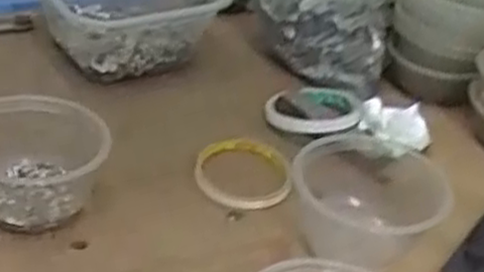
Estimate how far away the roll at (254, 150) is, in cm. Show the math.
Edges: (193, 173), (290, 173)
Real size: about 8.3 cm
Size in pixels = 290 - 193 = 97 px
Focal length: about 790 px
Depth = focal length * real size / size in pixels = 790 * 8.3 / 97 = 67.6 cm
